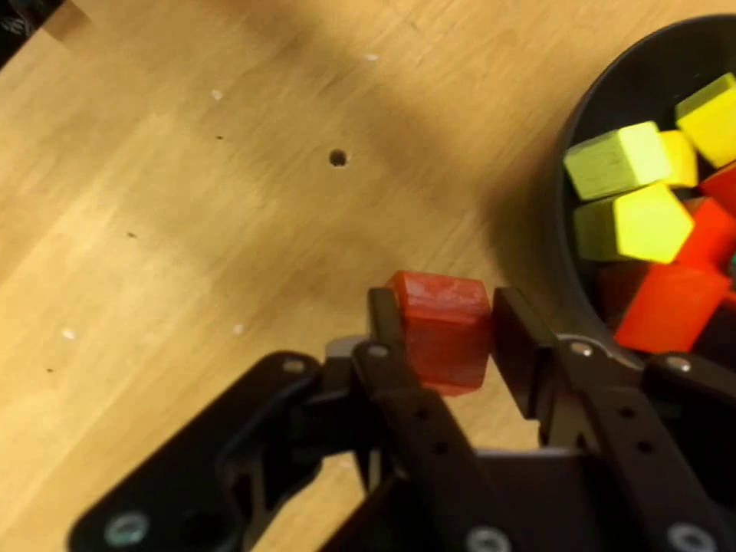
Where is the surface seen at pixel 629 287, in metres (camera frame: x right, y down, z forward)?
(0.125, 0.006, 0.273)

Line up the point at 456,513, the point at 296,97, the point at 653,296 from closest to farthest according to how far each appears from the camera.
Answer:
1. the point at 456,513
2. the point at 653,296
3. the point at 296,97

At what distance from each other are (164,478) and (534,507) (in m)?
0.056

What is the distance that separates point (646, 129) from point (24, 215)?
302 millimetres

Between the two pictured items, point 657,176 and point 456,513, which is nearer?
point 456,513

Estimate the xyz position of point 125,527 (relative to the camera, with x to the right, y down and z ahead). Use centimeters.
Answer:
(-3.3, 3.5, 7.7)

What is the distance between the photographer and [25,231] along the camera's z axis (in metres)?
0.271

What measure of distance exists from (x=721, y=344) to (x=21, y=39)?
1.284 ft

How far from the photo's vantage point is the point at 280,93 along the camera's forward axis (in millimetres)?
289

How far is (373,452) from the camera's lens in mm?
108

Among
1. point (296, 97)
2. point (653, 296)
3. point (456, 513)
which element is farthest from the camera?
point (296, 97)

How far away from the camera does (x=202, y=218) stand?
283 millimetres

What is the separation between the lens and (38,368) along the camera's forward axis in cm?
27.1

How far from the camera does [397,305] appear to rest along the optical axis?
6.09 inches

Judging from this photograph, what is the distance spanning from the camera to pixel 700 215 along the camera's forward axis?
28.3cm

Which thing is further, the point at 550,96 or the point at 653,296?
the point at 550,96

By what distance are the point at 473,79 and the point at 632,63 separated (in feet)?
0.257

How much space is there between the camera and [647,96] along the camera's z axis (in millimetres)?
293

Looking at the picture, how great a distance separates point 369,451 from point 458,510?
4.1 cm

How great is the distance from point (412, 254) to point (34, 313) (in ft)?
0.627

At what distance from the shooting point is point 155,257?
27.9 cm

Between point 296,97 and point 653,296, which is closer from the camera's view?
point 653,296

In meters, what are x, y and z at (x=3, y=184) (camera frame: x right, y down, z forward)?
(-0.178, -0.045, 0.270)
